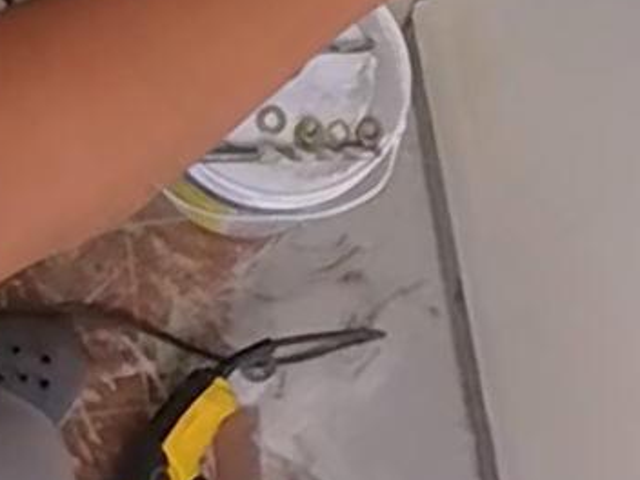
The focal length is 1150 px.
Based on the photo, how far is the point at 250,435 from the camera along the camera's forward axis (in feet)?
3.003

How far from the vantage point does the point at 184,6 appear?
383 millimetres

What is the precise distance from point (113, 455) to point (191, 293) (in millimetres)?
138

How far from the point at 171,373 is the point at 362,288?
0.541ft

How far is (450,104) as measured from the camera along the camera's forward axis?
0.897m

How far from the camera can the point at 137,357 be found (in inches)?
35.82

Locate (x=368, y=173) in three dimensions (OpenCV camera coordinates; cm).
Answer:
(3.0, -4.4, 75.8)

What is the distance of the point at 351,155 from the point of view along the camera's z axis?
743mm

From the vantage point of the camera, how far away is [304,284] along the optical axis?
934 mm

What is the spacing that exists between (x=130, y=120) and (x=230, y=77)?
0.129 feet

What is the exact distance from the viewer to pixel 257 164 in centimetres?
73.2

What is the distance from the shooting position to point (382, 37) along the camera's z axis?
0.755 metres

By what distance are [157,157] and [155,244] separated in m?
0.525

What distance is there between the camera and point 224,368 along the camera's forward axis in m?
0.848

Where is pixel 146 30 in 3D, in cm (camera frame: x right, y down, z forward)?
(-5.8, -7.0, 37.8)

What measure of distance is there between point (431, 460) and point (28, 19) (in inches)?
24.43

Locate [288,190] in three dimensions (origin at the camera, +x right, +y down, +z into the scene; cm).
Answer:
(-2.2, -3.3, 74.4)
